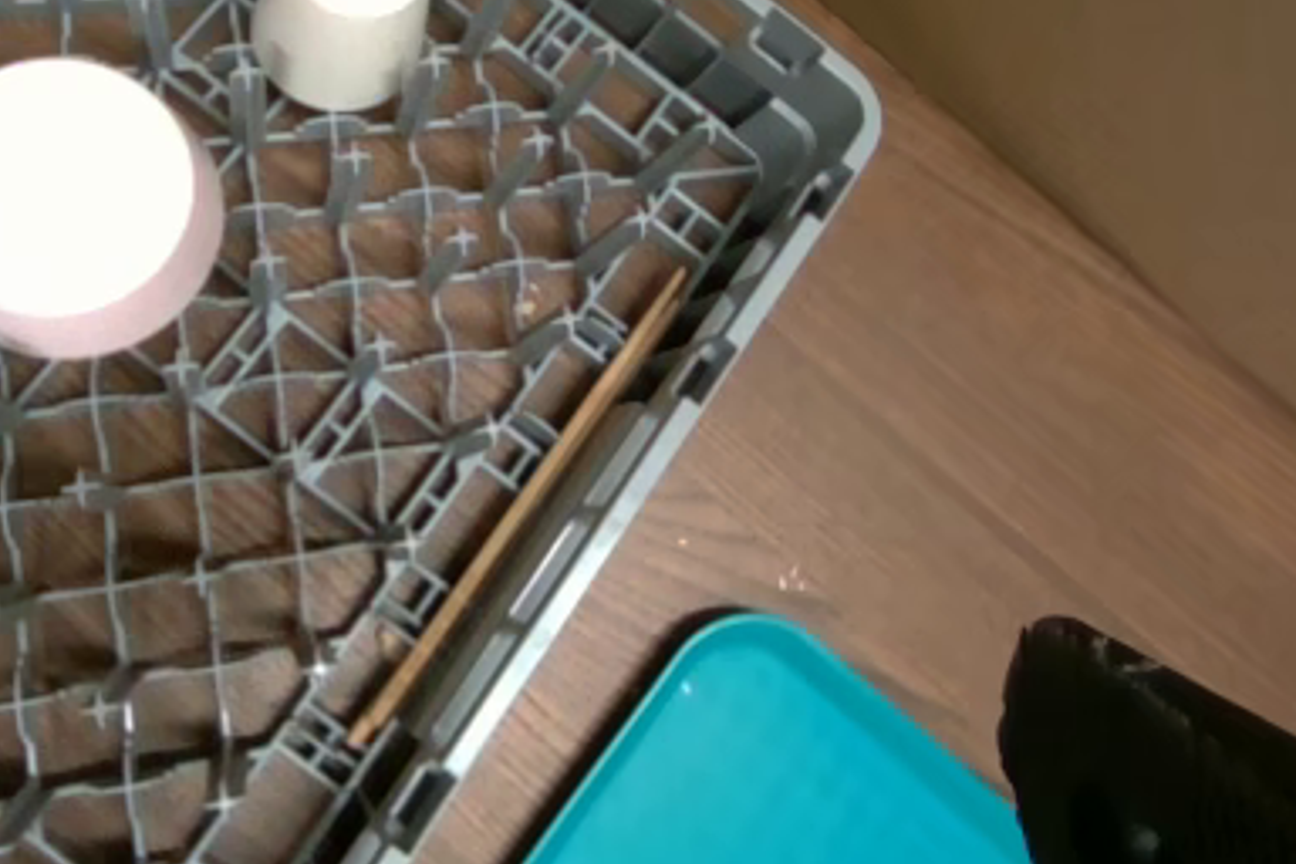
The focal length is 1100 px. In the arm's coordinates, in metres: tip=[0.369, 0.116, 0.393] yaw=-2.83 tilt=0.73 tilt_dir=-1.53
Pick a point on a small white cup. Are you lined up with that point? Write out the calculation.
Small white cup: pixel (342, 1)
Where the gripper would land, going straight down: (265, 563)
Gap right in the image ≈ 0.014 m
Gap up in the image ≈ 0.209 m
Image right, in the arm's axes = (cos(yaw), sin(yaw)) = (cos(-2.83), sin(-2.83)) = (-0.952, -0.307)
Image up, in the arm's axes = (-sin(yaw), cos(yaw)) = (0.307, -0.952)
Move = gap right * image right + gap up * image up = 0.014 * (-0.952, -0.307) + 0.209 * (0.307, -0.952) = (0.051, -0.203) m
Goal = tip + move = (0.369, 0.116) + (0.051, -0.203) = (0.420, -0.087) m
Length of the move = sqrt(0.051^2 + (-0.203)^2) = 0.209 m
Lined up (within 0.02 m)? 0.209 >= 0.02, so no
